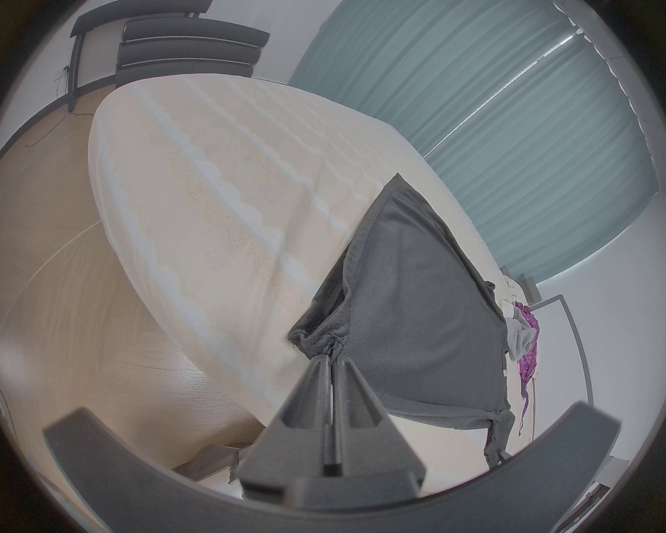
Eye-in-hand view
Question: From the camera's point of view, is the point at column 414, row 336 or the point at column 443, row 125 farther away?
Answer: the point at column 443, row 125

Question: Estimate depth: the point at column 477, row 153. (Unit: cm) Roughly is fine.
Answer: 106 centimeters

Question: please estimate depth for the point at column 447, row 156
(Unit: cm) Roughly is fine.
Answer: 121 centimeters

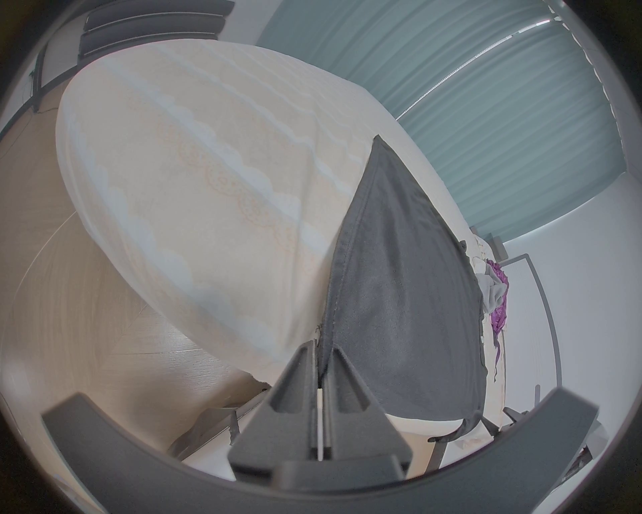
Question: From the camera's point of view, is the point at column 465, row 168 or the point at column 275, row 298 farther away?
Answer: the point at column 465, row 168

Question: Estimate depth: the point at column 438, row 172. (Unit: cm) Roughly is fine.
Answer: 135 centimeters

Question: please estimate depth for the point at column 318, row 128
(Unit: cm) Roughly is fine.
Answer: 19 centimeters

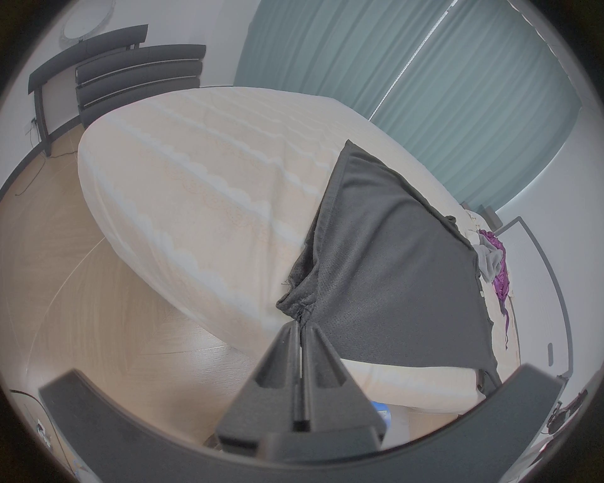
Question: From the camera's point of view, is the point at column 275, row 165 or the point at column 327, row 263 farther away?
Answer: the point at column 275, row 165

Question: Estimate depth: the point at column 413, row 122. (Unit: cm) Roughly is fine.
Answer: 110 centimeters

Question: please estimate depth for the point at column 170, row 351
(Unit: cm) Roughly is fine.
Answer: 32 centimeters

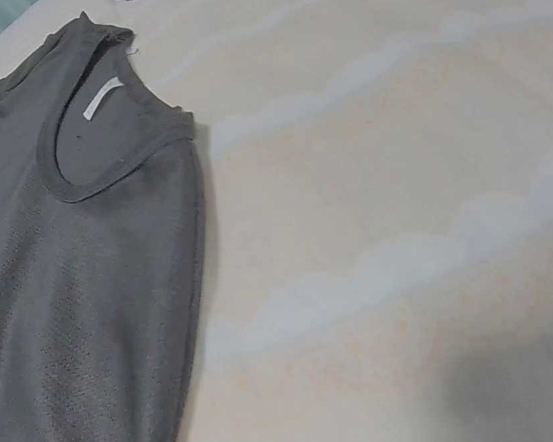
Question: From the camera's point of view, is the point at column 40, row 236 or the point at column 28, row 111 farther away?
Answer: the point at column 28, row 111

Question: Estimate depth: the point at column 26, row 302. (Unit: cm) Roughly is fine.
Answer: 11 centimeters

Question: please estimate depth for the point at column 85, row 149
(Unit: cm) Roughly is fine.
Answer: 16 centimeters

